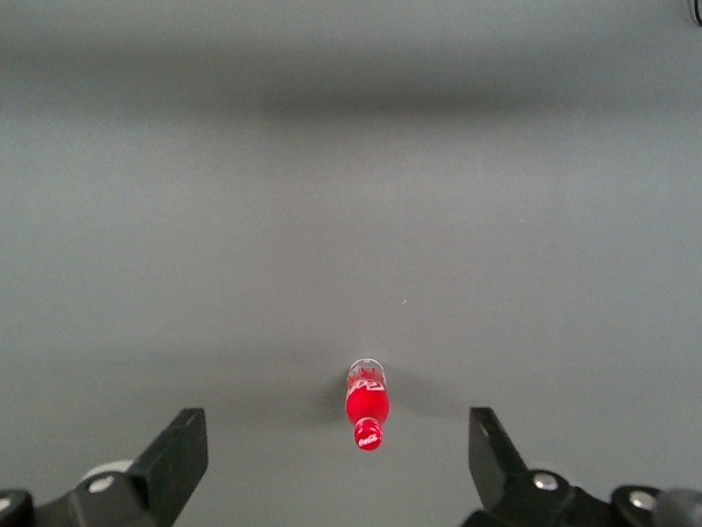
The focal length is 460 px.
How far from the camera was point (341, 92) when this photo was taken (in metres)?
0.605

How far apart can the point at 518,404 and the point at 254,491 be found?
397 mm

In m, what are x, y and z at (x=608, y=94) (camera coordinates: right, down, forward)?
(0.337, -0.222, 0.595)

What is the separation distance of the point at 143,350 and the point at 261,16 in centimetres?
47.3

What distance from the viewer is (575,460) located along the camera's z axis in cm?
65.8

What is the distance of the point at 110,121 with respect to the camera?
61.3 centimetres

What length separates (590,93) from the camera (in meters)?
0.595

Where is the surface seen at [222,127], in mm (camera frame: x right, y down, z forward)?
(-169, -179, 611)

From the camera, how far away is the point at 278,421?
2.141 feet

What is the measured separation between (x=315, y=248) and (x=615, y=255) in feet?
1.331

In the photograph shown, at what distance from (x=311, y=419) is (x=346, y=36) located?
1.706 ft

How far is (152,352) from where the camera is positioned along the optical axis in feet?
2.124

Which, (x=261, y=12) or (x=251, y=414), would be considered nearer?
(x=261, y=12)

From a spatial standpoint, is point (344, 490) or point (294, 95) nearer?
point (294, 95)

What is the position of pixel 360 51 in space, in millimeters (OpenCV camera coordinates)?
(13, -277, 598)

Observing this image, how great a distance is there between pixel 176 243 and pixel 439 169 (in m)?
0.369

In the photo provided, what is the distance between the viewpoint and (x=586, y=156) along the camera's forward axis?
60.3 centimetres

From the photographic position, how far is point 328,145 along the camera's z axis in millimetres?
613

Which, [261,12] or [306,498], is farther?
[306,498]

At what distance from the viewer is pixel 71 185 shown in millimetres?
624

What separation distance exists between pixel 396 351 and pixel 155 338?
1.093 feet
